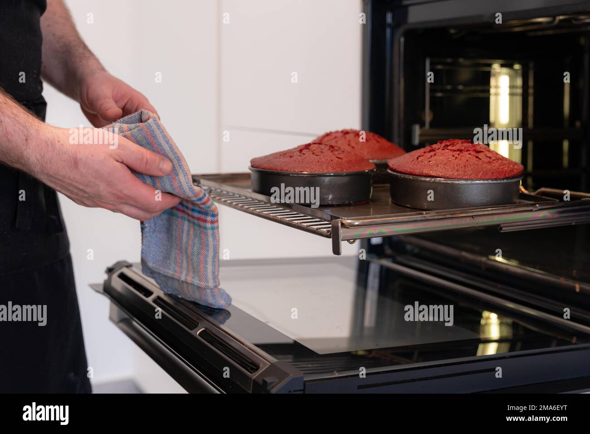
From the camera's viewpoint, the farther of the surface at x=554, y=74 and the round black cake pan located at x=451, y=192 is the surface at x=554, y=74.
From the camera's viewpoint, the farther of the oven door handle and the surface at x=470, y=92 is the surface at x=470, y=92.
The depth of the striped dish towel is 1.5 metres.
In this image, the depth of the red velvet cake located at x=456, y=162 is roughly 1.5 metres.
